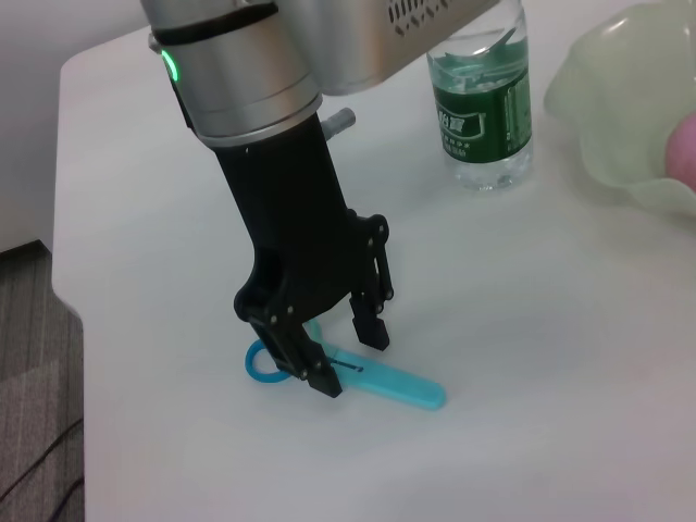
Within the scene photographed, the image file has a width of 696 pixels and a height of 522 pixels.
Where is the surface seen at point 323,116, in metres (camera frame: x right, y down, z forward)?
(-0.027, -0.124, 0.560)

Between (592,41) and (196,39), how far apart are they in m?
0.309

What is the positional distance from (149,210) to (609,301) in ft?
1.143

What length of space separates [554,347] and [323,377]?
0.126 meters

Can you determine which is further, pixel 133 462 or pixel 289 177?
pixel 133 462

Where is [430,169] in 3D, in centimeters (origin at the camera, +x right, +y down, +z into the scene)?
(5.4, -6.8, 47.9)

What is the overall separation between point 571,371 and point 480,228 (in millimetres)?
119

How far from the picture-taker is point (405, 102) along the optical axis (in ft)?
1.783

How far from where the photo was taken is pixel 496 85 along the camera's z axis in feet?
1.264

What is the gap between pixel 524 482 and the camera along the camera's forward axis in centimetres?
31.1

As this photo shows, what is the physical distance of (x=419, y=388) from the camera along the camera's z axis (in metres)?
0.351

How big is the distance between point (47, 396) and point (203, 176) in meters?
1.121

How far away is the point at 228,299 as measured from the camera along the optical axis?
0.437 meters

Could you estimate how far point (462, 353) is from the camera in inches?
14.42

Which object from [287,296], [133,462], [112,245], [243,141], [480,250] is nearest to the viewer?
[243,141]

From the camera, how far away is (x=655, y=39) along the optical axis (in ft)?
1.490

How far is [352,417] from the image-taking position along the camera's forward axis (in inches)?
14.00

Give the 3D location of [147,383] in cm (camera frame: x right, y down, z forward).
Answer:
(-12.7, 7.4, 40.5)

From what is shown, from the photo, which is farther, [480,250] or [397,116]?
[397,116]

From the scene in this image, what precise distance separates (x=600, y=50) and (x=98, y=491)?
1.359ft

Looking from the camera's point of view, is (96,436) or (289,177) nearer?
(289,177)

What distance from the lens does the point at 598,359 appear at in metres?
0.345

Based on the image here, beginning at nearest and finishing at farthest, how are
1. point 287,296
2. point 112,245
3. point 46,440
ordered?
point 287,296
point 112,245
point 46,440
